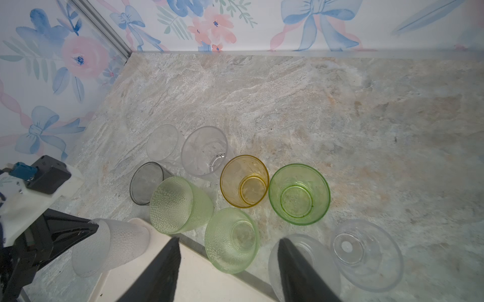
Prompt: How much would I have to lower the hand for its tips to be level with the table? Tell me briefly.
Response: The tips are 21.5 cm up.

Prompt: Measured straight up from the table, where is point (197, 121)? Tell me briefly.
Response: It's 0.0 cm up.

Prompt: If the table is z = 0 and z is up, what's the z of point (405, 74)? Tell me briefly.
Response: It's 0.0 cm up.

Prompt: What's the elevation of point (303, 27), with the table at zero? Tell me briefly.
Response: It's 3.5 cm up.

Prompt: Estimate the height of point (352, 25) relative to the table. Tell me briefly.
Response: It's 3.3 cm up.

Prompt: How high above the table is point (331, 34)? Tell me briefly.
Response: It's 1.7 cm up.

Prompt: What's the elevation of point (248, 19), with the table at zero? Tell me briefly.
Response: It's 6.0 cm up.

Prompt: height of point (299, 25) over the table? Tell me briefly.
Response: It's 4.0 cm up.

